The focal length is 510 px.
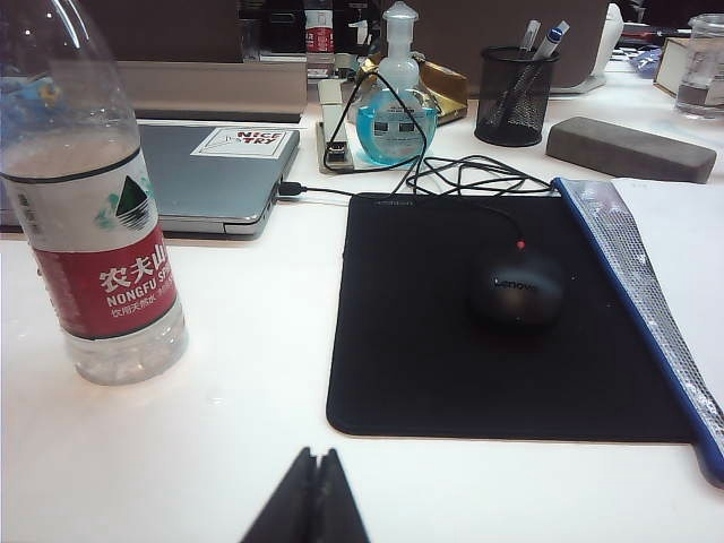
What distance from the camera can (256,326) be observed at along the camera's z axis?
0.337 m

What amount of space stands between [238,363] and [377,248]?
156mm

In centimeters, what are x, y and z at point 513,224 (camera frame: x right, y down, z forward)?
(12.7, -4.0, 45.1)

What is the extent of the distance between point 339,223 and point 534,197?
0.192 metres

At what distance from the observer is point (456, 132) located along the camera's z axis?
0.667 meters

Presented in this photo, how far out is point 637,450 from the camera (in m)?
0.260

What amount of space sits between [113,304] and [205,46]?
60.9cm

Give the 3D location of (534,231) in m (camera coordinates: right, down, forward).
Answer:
(0.142, -0.033, 0.442)

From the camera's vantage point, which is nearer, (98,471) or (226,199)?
(98,471)

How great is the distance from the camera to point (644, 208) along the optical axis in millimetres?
440

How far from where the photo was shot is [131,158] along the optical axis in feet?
0.796

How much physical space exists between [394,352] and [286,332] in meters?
0.072

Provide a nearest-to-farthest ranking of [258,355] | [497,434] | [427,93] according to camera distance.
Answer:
[497,434], [258,355], [427,93]

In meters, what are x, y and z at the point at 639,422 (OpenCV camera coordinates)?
(0.142, 0.080, 0.271)

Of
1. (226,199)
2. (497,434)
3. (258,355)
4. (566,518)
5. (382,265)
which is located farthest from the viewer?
(226,199)

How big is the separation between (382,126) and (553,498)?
1.332 feet

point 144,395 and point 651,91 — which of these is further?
point 651,91

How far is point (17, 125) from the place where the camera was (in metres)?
0.211

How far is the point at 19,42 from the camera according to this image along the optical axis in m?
0.201

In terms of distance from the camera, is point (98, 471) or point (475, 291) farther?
point (475, 291)

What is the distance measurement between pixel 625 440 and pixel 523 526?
7.7 centimetres

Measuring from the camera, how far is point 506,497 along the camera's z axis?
0.238 metres

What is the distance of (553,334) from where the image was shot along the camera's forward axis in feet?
1.077
